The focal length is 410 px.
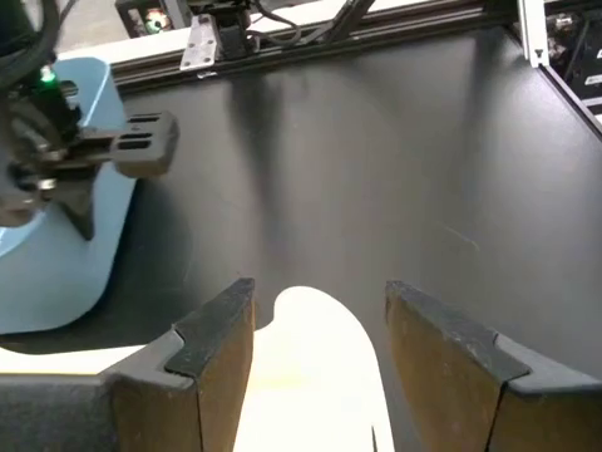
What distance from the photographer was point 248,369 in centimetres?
9.5

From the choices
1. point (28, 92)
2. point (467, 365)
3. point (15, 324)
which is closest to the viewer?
point (467, 365)

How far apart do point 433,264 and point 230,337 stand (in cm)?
29.3

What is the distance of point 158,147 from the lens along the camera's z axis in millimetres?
255

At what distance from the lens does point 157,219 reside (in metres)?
0.422

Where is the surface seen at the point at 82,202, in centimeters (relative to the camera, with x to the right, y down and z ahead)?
(-15.6, -1.6, 28.2)

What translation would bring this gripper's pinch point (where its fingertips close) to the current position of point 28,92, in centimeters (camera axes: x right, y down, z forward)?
(-16.3, -9.7, 11.7)

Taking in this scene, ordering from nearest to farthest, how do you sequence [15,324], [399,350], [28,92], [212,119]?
[399,350], [28,92], [15,324], [212,119]

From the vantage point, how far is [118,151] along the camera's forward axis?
25.4 cm

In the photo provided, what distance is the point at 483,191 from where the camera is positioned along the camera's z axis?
15.03 inches

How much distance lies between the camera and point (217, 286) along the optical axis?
1.173 feet

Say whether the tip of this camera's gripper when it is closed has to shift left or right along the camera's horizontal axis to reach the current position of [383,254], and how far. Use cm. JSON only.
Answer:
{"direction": "right", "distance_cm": 6.5}

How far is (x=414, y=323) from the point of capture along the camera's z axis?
3.40 inches

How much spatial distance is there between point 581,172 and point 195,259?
0.365 meters

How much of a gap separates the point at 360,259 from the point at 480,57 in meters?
0.340

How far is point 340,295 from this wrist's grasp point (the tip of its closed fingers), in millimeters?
230

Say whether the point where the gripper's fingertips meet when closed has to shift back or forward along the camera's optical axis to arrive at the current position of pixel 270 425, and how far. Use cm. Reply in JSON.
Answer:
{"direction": "forward", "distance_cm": 15.7}

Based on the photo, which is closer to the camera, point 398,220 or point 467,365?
point 467,365

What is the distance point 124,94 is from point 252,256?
0.385 meters

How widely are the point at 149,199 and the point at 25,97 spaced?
0.223 m

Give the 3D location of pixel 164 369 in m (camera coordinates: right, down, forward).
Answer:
(-0.021, 0.022, 0.060)

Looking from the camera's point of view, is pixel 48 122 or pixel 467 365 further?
pixel 48 122

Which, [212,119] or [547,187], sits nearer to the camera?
[547,187]

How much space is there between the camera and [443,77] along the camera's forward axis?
50.4 centimetres

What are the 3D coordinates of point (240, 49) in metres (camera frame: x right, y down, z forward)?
(-0.086, -0.248, 0.569)

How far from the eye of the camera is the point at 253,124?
50.1 centimetres

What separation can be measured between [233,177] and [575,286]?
32.5 cm
